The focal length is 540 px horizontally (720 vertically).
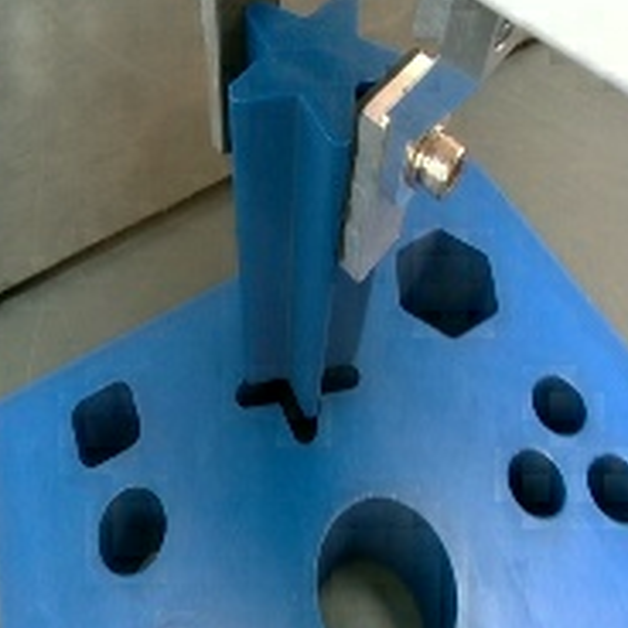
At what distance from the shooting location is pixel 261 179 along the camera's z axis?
130 millimetres

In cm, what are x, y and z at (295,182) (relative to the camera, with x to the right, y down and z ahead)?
(-0.5, -2.4, 13.2)

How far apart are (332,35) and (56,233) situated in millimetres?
206

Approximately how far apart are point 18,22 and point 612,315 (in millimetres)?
323

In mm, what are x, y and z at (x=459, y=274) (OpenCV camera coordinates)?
(65, -13, 247)

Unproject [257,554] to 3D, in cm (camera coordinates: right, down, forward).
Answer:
(-1.8, 5.8, 17.2)

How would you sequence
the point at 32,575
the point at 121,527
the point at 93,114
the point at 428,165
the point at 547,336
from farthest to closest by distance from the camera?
the point at 93,114 > the point at 547,336 > the point at 121,527 > the point at 32,575 > the point at 428,165

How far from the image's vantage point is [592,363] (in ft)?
0.69

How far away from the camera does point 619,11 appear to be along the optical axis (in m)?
0.07

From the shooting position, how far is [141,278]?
28.5cm

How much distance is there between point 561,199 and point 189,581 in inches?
10.39

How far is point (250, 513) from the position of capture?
0.18m

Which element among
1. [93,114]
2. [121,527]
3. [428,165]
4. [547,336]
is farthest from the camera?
[93,114]

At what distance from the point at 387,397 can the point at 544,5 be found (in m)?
0.14

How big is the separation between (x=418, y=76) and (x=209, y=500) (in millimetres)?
124

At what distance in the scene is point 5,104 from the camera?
0.26 m

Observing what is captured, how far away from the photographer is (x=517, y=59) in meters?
0.38

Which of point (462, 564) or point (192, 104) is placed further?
point (192, 104)

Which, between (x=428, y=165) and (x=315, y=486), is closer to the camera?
(x=428, y=165)

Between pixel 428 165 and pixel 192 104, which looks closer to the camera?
pixel 428 165

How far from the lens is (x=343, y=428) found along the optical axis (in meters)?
0.19

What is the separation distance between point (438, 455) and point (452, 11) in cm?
12.4

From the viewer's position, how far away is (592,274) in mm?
295
